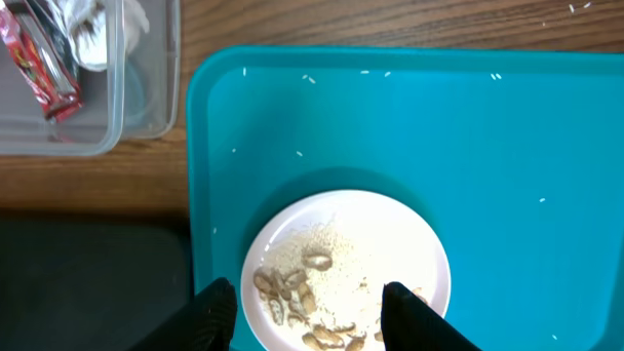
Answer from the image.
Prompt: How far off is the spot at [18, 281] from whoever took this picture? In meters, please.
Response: 0.307 meters

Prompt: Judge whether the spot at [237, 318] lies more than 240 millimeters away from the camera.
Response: yes

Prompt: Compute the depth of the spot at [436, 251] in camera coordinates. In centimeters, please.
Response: 29.6 centimeters

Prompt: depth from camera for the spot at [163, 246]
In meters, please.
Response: 0.299 meters

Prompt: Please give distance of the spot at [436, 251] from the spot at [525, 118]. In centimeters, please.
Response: 14.0 centimeters

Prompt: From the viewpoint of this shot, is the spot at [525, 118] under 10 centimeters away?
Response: no

